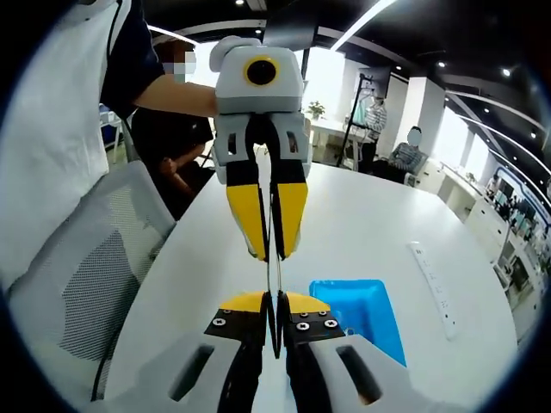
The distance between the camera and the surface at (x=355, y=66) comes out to 112 inches.
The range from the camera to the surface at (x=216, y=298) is 9 inches.
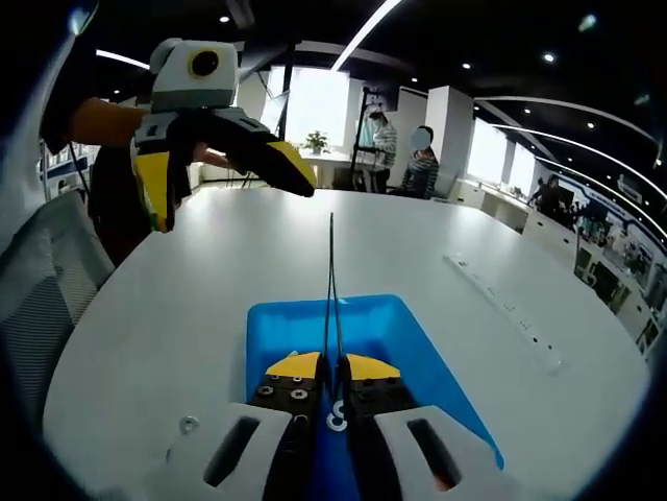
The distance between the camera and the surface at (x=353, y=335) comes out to 7 inches.
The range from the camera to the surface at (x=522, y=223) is 94 inches.
